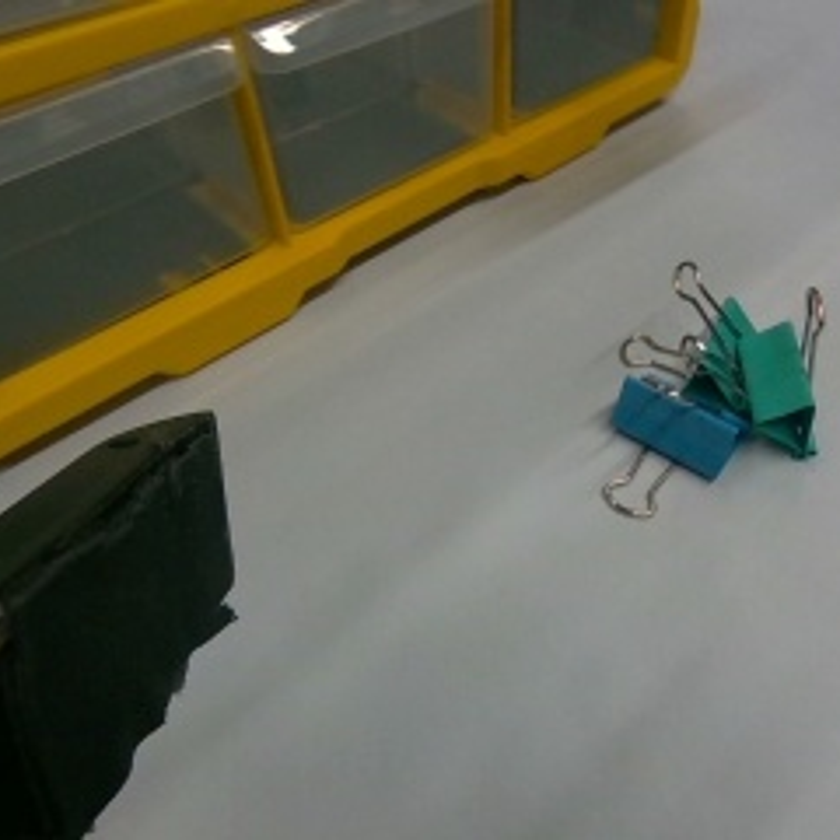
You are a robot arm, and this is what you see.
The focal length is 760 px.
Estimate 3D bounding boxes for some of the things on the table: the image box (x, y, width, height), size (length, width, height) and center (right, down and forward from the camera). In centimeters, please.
- blue binder clip: [602, 378, 147, 140], [4.2, 3.4, 2.0], [8.1, 0.9, 24.7] cm

